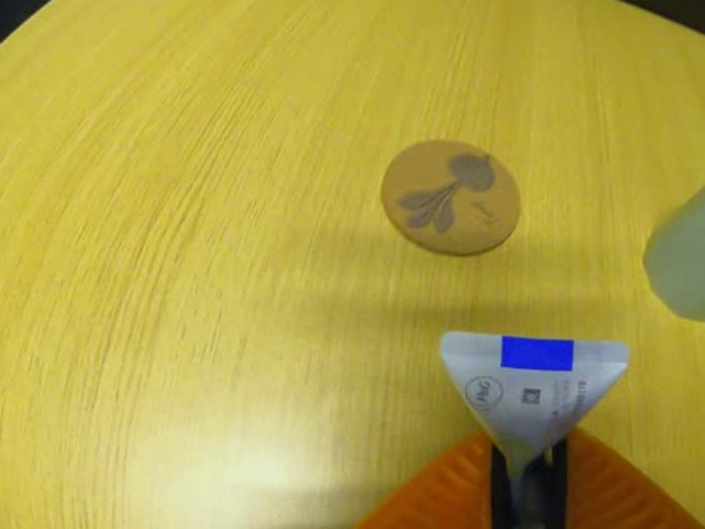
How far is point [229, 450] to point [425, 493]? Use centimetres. 12.6cm
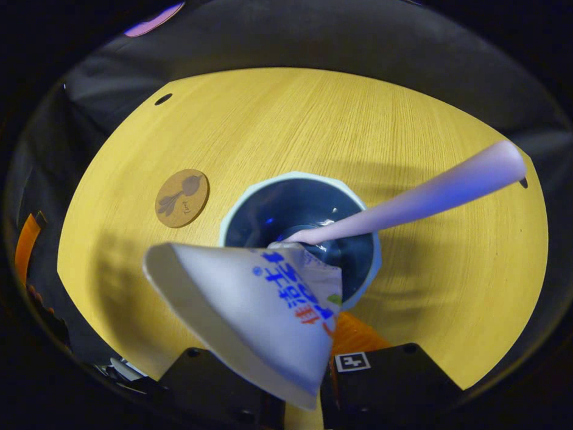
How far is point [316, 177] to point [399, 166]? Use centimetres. 15.7cm
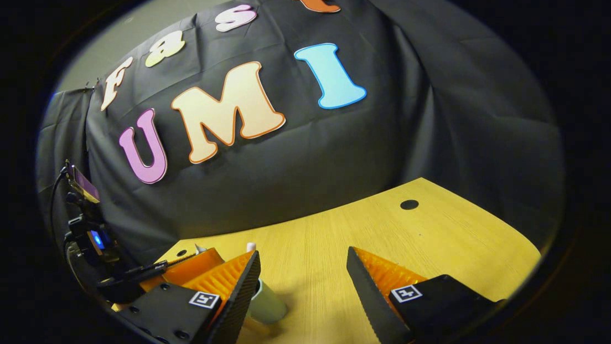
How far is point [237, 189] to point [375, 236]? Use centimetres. 46.6cm
